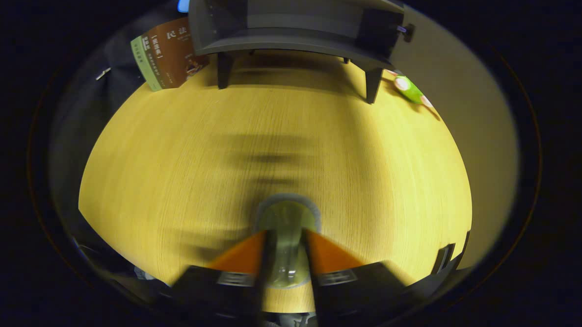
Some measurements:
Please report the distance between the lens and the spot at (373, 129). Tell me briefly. 258 mm or so.
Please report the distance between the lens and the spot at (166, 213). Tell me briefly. 167 mm or so.
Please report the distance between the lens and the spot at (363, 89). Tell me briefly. 317 mm or so.
